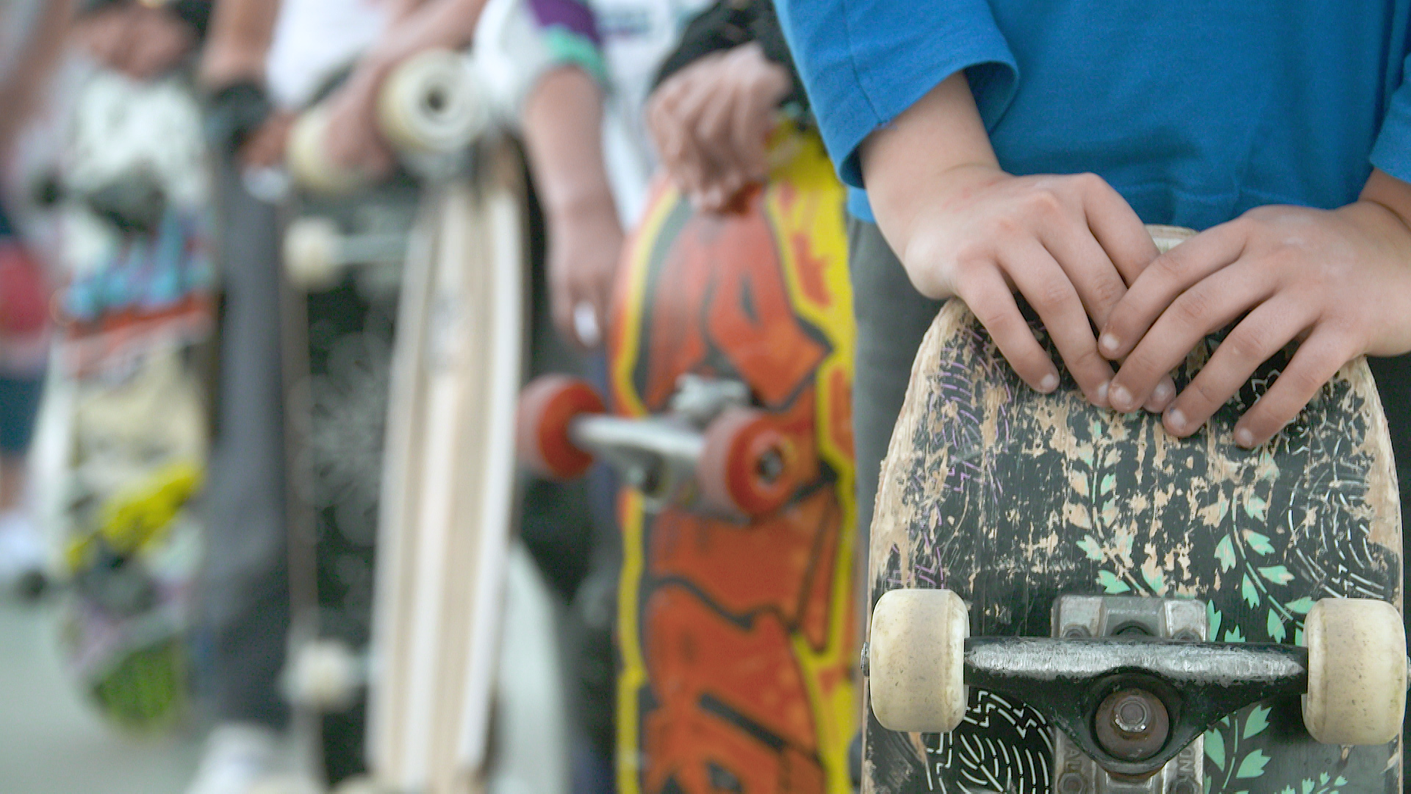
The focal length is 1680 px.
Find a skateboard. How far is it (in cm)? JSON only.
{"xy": [349, 384], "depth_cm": 162.4}
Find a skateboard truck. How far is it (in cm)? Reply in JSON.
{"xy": [665, 445], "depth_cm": 111.4}
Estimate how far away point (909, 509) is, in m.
0.802
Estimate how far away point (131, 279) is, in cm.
194.1
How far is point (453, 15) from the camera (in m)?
1.460
